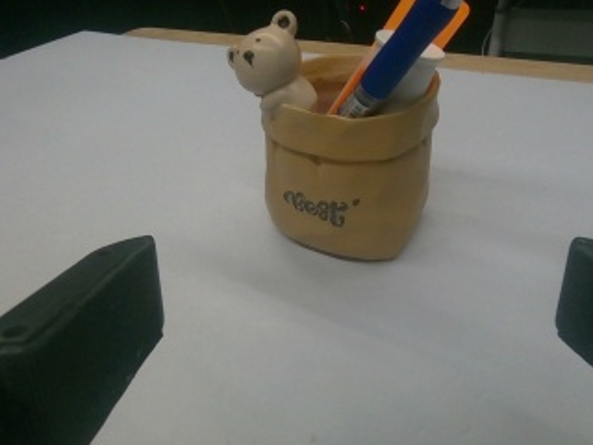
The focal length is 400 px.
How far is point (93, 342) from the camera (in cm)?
6.5
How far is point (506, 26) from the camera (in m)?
1.501
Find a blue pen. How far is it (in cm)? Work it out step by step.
Position in the image: (380, 76)
Edge pixels: (385, 45), (411, 66)
Span in the image = sqrt((411 - 385)^2 + (66 - 45)^2) = 33 px
Real span ≈ 1.1 cm
Distance from the camera = focal length * real span / span in the image = 400 * 1.1 / 33 = 13.3 cm
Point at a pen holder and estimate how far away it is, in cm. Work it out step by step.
Position in the image: (347, 164)
Edge pixels: (268, 146), (428, 167)
Span in the image = sqrt((428 - 268)^2 + (167 - 146)^2) = 161 px
Real span ≈ 7.1 cm
Distance from the camera = focal length * real span / span in the image = 400 * 7.1 / 161 = 17.6 cm
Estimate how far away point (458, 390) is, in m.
0.143
